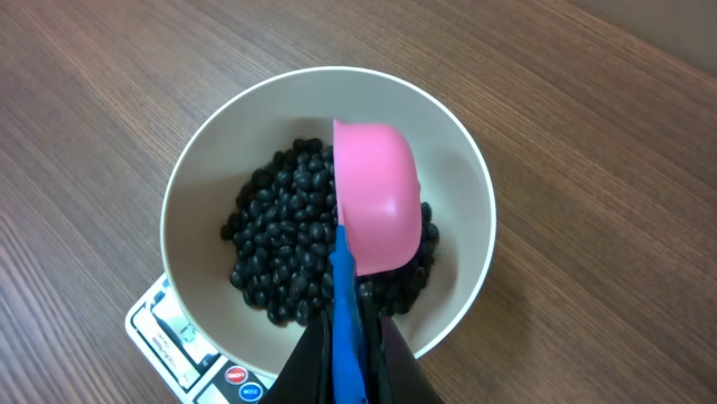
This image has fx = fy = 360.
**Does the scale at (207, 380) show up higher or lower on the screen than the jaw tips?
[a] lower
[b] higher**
a

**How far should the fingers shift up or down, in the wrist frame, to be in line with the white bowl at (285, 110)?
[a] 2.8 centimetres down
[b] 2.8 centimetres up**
b

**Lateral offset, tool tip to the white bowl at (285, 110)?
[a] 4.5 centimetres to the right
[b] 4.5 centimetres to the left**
b

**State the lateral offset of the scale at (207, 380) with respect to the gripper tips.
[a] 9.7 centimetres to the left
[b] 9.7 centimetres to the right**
a

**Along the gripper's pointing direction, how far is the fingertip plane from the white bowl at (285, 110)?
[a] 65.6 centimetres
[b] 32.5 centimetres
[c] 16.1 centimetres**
c

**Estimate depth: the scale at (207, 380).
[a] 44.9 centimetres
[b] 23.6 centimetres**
b

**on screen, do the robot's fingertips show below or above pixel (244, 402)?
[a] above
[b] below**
a

